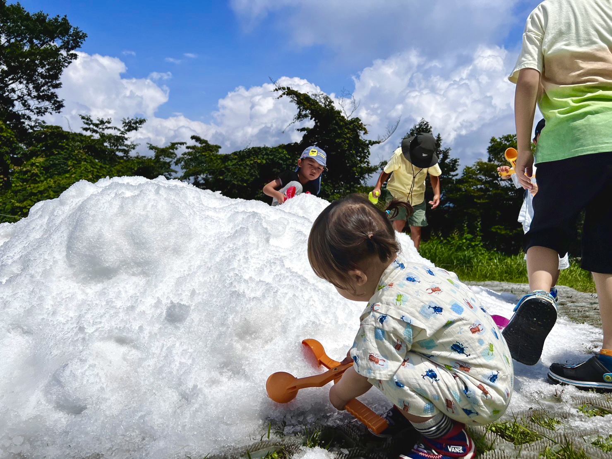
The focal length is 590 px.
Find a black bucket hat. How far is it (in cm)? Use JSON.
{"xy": [420, 150], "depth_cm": 358.1}
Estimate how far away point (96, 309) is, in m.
1.475
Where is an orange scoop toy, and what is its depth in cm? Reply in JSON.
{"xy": [292, 384], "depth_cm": 125.9}
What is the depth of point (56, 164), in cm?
496.2
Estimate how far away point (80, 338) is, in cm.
138.0
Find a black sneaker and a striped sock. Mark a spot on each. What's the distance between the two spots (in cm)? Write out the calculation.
Black sneaker: pixel (531, 326), depth ≈ 138.9 cm
Striped sock: pixel (435, 426), depth ≈ 110.3 cm
Difference in the image plane ≈ 32.2 cm
Depth difference = 138.9 - 110.3 = 28.6 cm
Total distance = √(difference in the image plane² + depth difference²) = √(32.2² + 28.6²) = 43.1 cm
